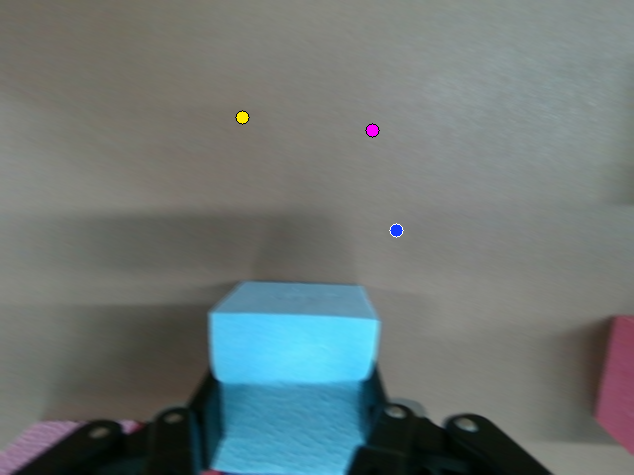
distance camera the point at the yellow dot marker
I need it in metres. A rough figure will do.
0.18
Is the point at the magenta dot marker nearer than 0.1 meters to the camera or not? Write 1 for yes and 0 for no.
0
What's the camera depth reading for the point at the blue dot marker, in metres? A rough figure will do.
0.19
